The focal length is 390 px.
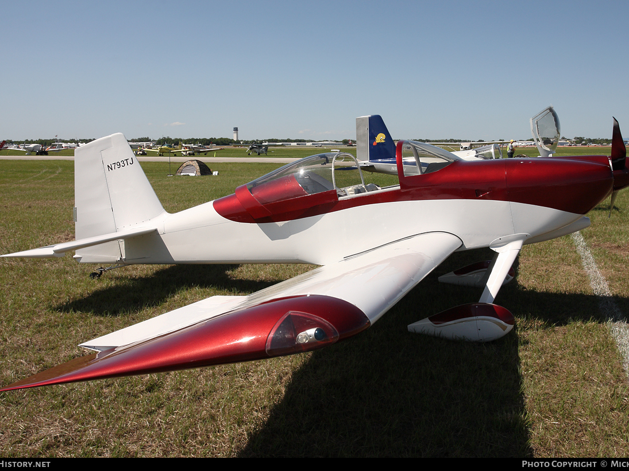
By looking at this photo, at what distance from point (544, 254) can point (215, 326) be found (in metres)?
6.63

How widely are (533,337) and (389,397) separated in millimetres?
1836

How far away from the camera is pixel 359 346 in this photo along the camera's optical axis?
12.9ft

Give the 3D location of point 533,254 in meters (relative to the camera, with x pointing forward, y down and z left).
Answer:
(6.88, 0.34, -3.93)

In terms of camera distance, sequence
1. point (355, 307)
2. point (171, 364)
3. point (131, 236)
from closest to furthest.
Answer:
point (171, 364) → point (355, 307) → point (131, 236)

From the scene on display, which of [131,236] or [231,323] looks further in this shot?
[131,236]

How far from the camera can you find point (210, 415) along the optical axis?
307 cm

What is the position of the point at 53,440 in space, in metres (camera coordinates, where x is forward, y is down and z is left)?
(2.83, 1.47, 1.86)

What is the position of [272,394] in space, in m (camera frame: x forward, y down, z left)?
(3.28, 1.34, 0.35)

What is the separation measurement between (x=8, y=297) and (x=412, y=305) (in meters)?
5.30

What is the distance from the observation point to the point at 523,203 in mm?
4152

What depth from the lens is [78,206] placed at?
5.38 meters

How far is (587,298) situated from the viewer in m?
4.87

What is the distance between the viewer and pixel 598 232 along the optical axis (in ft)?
26.2

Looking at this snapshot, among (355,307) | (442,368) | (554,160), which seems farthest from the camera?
(554,160)

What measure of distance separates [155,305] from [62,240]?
454cm

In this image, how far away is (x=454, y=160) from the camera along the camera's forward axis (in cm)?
451

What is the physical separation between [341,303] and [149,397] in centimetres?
204

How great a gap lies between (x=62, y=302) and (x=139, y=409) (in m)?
2.83

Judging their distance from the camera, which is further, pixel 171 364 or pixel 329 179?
pixel 329 179

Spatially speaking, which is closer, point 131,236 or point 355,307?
point 355,307

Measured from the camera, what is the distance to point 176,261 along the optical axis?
17.1 ft

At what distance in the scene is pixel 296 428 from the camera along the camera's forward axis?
2.87 metres
